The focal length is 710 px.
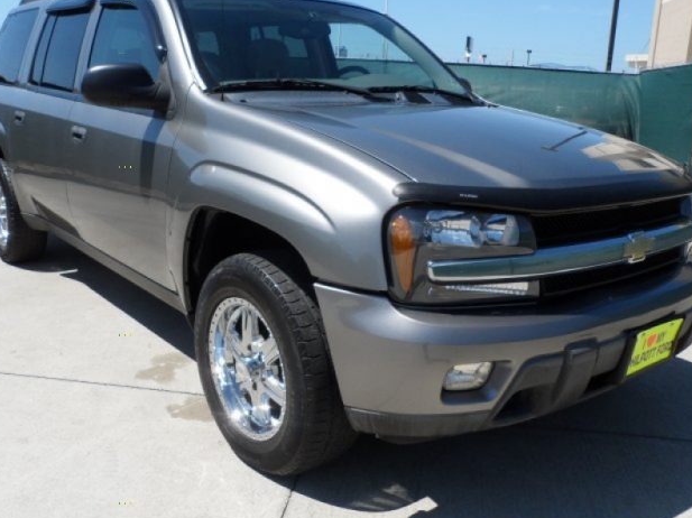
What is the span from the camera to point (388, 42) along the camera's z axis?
4157 millimetres

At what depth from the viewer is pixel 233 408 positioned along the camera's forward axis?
2.88 meters

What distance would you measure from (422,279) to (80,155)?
7.93ft

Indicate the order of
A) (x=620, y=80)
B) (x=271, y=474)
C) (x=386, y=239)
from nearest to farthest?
(x=386, y=239) < (x=271, y=474) < (x=620, y=80)

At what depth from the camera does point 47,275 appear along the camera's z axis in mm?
5353

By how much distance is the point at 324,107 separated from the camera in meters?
2.97

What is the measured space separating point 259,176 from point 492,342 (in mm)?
1005

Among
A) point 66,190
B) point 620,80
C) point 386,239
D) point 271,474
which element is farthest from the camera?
point 620,80

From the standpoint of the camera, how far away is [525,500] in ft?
8.77

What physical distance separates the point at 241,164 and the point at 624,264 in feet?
4.68

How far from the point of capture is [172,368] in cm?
374

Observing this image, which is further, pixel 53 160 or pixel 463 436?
pixel 53 160

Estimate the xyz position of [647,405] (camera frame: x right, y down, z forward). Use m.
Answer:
(1.47, 0.71, 3.46)

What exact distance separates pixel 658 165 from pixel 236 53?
73.4 inches

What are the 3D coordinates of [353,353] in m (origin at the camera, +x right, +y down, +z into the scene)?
(0.02, 0.29, 2.20)

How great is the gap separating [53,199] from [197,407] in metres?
1.82

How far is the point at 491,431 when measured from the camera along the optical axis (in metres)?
3.17

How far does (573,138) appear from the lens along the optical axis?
293 centimetres

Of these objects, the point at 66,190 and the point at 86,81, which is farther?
the point at 66,190

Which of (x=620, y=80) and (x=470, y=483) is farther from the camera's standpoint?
(x=620, y=80)

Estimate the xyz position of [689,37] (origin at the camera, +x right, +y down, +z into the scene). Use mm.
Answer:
(17288, -11151, 36381)

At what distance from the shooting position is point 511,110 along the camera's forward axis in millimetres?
3548

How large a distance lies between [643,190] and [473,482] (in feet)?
4.19
